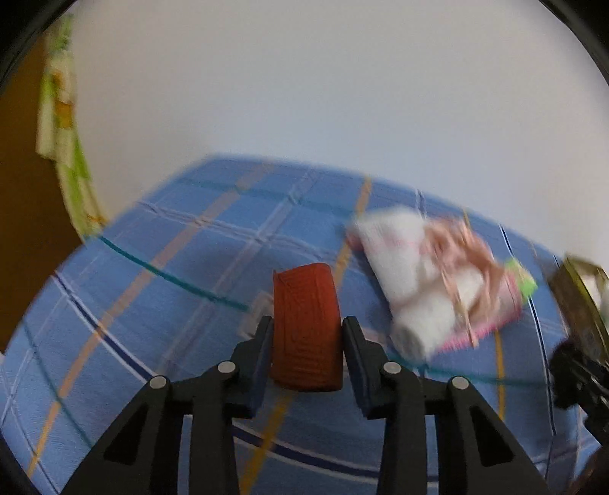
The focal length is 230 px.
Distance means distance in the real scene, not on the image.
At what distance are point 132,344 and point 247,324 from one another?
98 millimetres

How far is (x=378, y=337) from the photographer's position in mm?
159

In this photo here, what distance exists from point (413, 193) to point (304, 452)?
1.157 ft

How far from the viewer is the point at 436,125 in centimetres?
26.1

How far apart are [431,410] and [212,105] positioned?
50.1 centimetres

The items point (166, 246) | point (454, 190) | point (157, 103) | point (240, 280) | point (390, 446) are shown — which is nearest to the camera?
point (390, 446)

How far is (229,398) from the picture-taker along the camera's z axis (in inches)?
2.55

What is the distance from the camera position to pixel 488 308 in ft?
0.436

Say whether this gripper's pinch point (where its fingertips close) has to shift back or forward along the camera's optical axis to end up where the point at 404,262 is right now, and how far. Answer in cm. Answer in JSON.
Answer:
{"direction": "forward", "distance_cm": 3.9}

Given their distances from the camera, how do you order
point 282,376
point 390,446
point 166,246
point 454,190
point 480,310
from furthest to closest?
point 454,190 → point 166,246 → point 480,310 → point 282,376 → point 390,446

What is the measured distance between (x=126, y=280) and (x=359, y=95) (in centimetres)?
37.3

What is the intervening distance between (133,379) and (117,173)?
812 millimetres

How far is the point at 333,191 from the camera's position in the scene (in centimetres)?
31.2

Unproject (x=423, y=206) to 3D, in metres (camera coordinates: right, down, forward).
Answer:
(0.172, -0.071, 0.302)

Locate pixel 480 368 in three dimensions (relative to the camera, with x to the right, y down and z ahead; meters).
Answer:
(0.142, 0.090, 0.133)

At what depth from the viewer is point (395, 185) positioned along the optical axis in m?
0.342

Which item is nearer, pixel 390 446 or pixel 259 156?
pixel 390 446

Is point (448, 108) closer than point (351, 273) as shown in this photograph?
No

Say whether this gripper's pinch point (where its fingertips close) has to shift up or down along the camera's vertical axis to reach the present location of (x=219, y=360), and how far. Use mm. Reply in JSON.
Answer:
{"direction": "down", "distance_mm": 35}

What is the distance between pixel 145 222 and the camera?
25.2cm

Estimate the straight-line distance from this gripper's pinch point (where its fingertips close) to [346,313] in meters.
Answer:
0.054

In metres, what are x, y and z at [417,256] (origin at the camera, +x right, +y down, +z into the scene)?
(0.087, 0.000, 0.165)

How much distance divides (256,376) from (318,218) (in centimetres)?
21.0

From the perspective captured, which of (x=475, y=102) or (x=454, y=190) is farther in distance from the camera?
(x=454, y=190)

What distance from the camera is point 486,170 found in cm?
26.5

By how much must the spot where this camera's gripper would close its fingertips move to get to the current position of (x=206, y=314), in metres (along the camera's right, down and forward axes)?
(-0.074, 0.010, 0.035)

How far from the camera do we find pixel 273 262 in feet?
0.693
